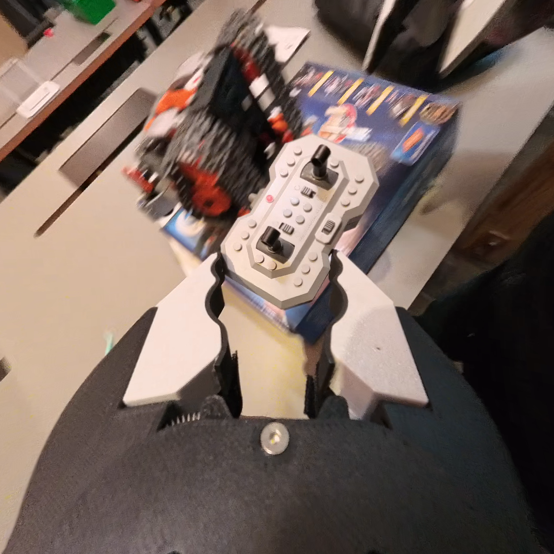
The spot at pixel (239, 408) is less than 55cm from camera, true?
yes
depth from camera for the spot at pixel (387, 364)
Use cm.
6.9
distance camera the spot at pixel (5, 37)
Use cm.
107.8
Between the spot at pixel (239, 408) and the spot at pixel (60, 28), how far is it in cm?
244.9
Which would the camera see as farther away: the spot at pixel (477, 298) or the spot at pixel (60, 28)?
spot at pixel (60, 28)
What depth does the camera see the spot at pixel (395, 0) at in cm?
14.5
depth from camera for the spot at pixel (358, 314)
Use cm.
8.7
